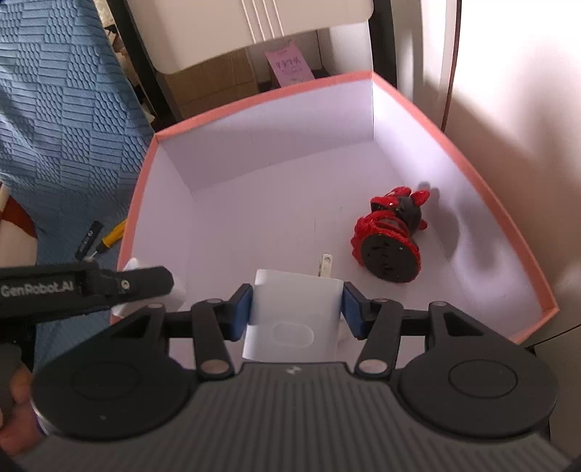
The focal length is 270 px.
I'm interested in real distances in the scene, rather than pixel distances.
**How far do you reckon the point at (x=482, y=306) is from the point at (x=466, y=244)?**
Best guess: 62 millimeters.

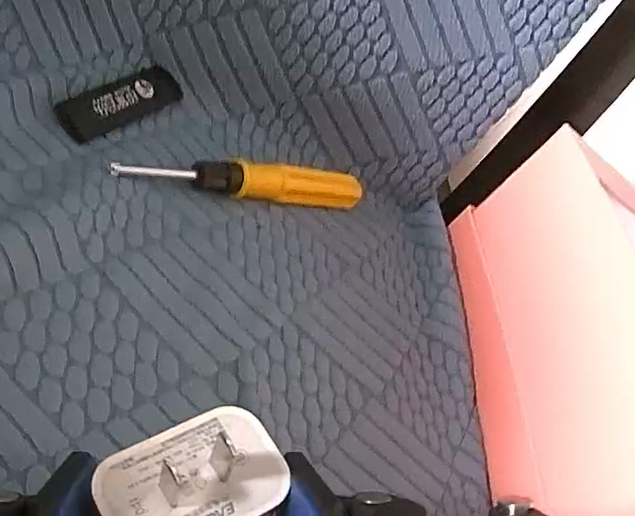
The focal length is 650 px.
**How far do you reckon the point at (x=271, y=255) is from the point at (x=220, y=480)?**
Best guess: 214 millimeters.

